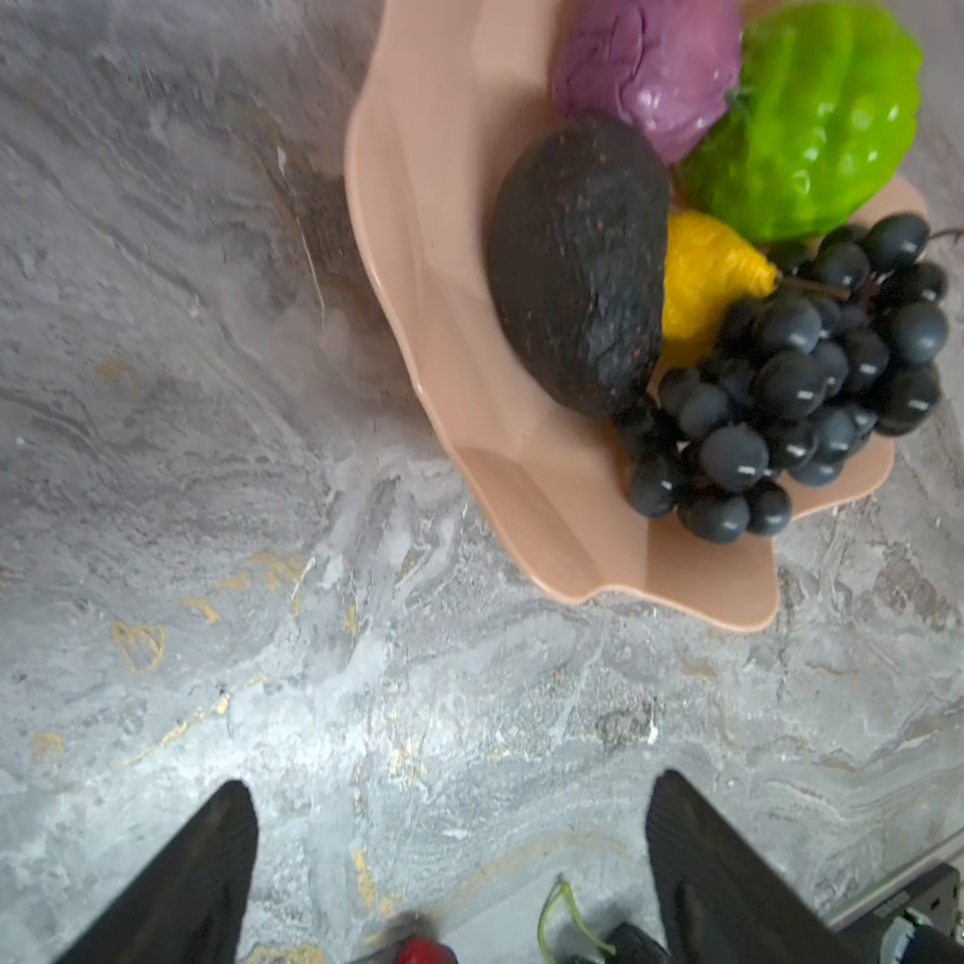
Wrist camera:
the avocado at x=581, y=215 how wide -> Just about 2.2 inches.
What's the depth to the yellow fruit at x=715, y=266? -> 7.4 inches, roughly.
